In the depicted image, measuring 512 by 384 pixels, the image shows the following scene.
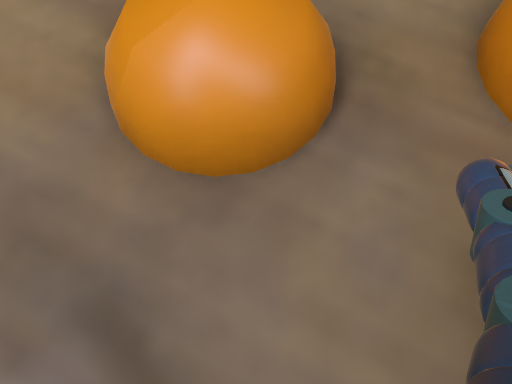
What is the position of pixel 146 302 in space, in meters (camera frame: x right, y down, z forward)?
(-0.029, 0.029, 0.130)

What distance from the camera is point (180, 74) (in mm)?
128

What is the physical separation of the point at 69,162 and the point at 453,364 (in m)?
0.122

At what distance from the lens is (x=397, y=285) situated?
0.431 feet

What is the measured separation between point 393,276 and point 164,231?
65 mm

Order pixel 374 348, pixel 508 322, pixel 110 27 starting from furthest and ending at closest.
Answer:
pixel 110 27, pixel 374 348, pixel 508 322

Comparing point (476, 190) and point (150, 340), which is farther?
point (150, 340)

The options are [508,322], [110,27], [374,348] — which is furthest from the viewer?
[110,27]

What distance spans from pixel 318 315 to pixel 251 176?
4.5cm

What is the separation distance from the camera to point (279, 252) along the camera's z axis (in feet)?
0.447

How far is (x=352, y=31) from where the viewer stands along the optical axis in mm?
175

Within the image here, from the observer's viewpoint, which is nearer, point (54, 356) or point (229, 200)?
point (54, 356)

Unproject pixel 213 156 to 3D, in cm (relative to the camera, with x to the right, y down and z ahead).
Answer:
(-1.2, -1.0, 14.1)

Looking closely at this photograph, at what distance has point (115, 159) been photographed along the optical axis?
0.151 m

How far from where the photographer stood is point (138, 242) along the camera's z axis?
0.454 feet

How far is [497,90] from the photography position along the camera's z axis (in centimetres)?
15.7

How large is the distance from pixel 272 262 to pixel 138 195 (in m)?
0.045

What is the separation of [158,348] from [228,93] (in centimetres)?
6.8

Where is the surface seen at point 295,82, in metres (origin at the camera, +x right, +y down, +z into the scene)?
(0.011, -0.030, 0.136)

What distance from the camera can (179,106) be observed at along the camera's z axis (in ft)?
0.434

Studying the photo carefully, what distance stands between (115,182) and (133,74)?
0.108 ft

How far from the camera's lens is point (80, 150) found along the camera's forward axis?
0.503ft

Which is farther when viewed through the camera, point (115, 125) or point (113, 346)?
point (115, 125)
